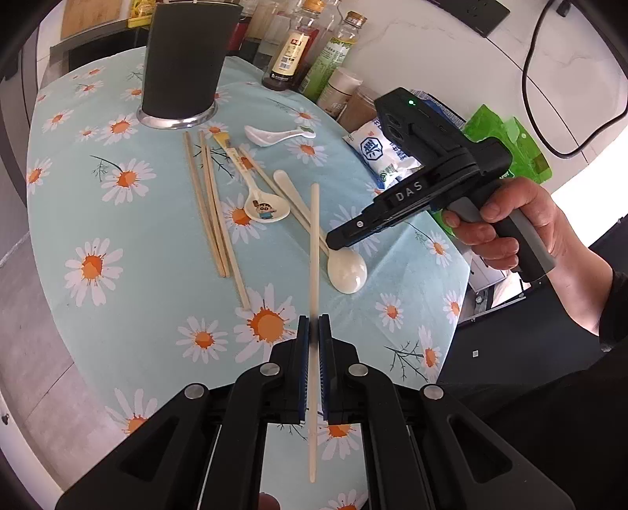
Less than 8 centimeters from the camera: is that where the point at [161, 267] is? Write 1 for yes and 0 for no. 0
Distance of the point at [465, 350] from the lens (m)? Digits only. 1.032
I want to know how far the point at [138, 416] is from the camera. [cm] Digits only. 11.1
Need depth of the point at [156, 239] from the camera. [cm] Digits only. 17.5
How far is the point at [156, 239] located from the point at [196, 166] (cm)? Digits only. 9.7
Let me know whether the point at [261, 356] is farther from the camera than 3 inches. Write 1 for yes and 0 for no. 1
